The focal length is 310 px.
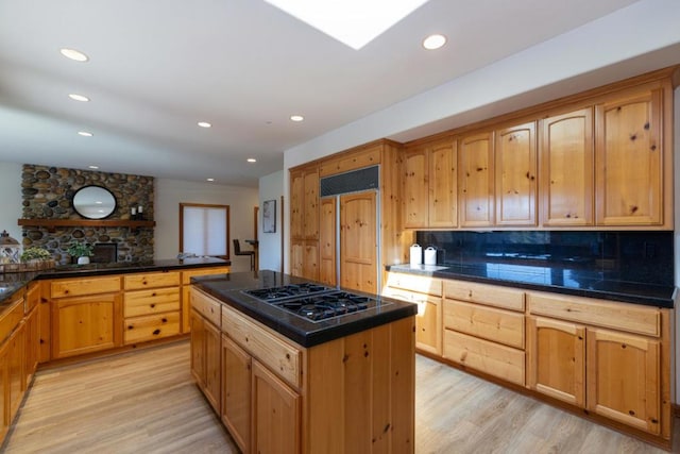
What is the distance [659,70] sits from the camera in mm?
1855

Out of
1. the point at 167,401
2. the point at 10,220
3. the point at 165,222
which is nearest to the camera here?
the point at 167,401

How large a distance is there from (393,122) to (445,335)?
2.11 metres

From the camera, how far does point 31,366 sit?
255 centimetres

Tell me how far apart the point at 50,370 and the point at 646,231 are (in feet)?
16.6

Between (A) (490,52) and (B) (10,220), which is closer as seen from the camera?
(A) (490,52)

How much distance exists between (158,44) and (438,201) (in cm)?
264

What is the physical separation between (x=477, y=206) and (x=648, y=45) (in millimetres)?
1460

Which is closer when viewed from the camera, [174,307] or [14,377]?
[14,377]

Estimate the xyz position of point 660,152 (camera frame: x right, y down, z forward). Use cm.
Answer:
(198, -46, 189)

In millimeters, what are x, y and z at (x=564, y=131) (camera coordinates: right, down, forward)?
(1677, -714, 2277)

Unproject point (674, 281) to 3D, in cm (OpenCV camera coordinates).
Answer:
(230, 37, 210)

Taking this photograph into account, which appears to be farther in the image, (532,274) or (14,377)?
(532,274)

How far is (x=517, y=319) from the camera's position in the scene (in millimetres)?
2318

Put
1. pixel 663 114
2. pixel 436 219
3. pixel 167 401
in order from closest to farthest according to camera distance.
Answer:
pixel 663 114 < pixel 167 401 < pixel 436 219

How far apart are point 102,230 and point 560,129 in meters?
8.22

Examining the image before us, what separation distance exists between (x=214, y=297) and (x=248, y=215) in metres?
7.36

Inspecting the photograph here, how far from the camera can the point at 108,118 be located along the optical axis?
11.1ft

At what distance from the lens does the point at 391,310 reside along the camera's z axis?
1433 mm

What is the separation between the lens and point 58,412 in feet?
7.15

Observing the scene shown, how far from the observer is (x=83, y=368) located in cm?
288

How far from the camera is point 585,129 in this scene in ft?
7.14

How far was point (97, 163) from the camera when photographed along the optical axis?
575cm
